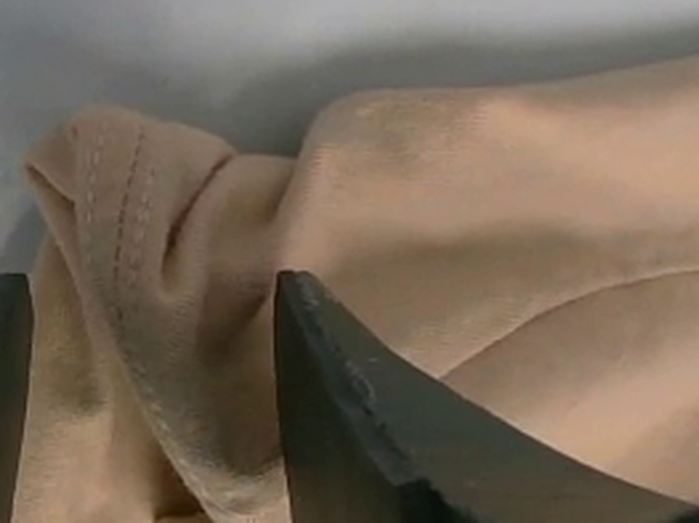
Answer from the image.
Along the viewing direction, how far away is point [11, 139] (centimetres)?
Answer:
Roughly 15.1 centimetres.
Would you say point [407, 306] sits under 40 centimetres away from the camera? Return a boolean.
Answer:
true
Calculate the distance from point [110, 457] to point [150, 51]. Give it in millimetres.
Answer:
It comes to 65 millimetres.
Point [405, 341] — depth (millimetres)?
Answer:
185 millimetres from the camera.
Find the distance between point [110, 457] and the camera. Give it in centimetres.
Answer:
Roughly 16.5 centimetres from the viewpoint.
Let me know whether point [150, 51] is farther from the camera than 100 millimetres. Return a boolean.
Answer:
true
